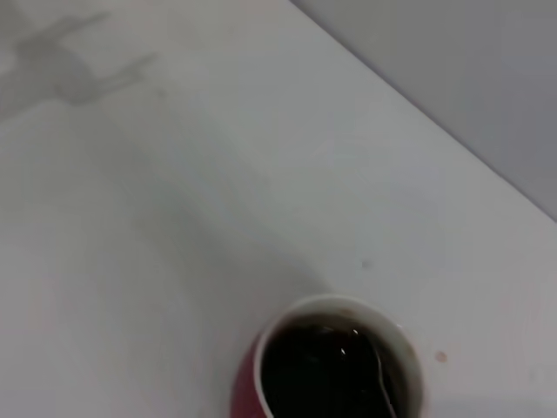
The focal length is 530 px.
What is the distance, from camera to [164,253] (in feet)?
1.132

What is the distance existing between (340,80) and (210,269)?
8.41 inches

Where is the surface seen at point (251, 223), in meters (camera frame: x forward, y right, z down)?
(0.367, -0.023, 0.009)

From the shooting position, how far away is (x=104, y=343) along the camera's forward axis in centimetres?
30.8

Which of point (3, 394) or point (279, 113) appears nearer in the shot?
point (3, 394)

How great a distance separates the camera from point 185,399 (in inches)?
11.73

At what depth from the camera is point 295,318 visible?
0.861ft

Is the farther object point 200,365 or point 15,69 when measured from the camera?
point 15,69

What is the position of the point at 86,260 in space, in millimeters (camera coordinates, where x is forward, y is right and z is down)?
(335, -125, 32)

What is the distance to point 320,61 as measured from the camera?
0.469 metres

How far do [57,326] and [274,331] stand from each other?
0.461ft

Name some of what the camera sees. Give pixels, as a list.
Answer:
- cup (245, 383)

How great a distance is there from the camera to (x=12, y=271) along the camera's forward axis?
32.4 centimetres

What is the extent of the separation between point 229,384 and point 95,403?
2.88 inches

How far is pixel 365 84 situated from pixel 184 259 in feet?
0.749

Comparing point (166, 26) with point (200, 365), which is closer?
point (200, 365)

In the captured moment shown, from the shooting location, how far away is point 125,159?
1.253 feet

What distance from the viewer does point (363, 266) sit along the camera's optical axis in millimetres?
361
